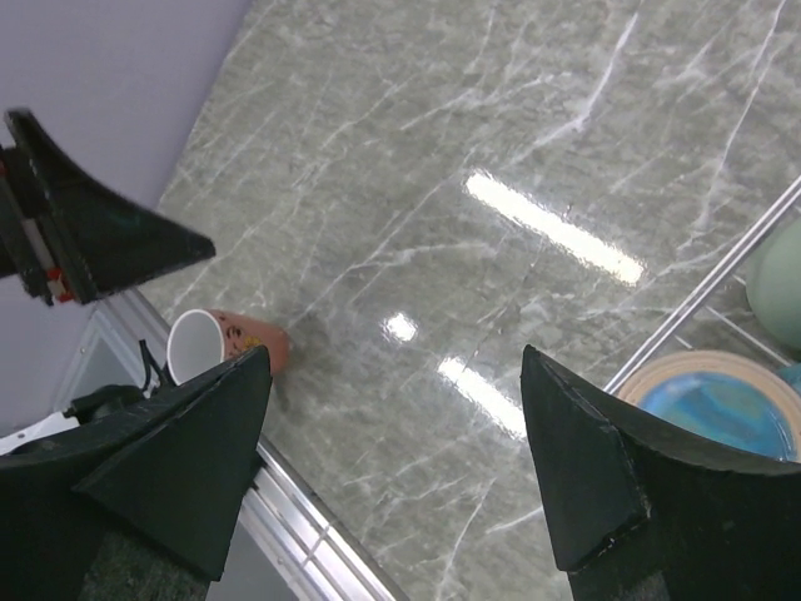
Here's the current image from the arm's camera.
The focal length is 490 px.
> How much farther forward along the tool axis is the dish rack at pixel (716,319) than the fingertips? [centimeters] Just the number.
13.6
> how far in front of the tool tip is the pink mug at pixel (207,337), along the approach
[centimeters] Just the number.
20.0
> Do we move right or left to line up with the dish rack at pixel (716,319)?
right
